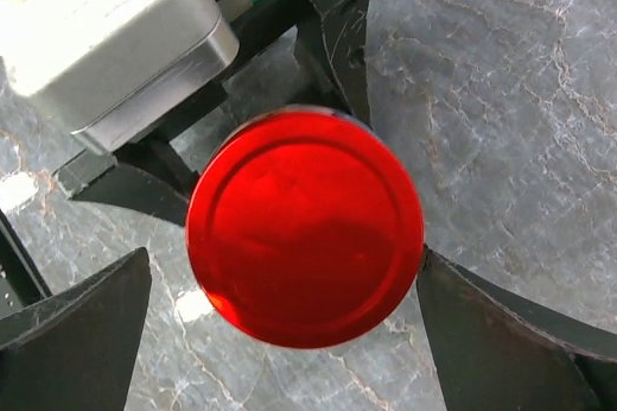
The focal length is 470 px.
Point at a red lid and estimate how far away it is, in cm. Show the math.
Position in the image: (306, 221)
Endpoints: (222, 149), (387, 315)
Size in pixels = √((387 − 222)² + (315 − 149)²) = 234 px
True size ≈ 6.2 cm
Depth = focal length × true size / size in pixels = 470 × 6.2 / 234 = 12.5 cm
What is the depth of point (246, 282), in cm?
12.4
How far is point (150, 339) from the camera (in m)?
0.287
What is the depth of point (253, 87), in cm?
25.3
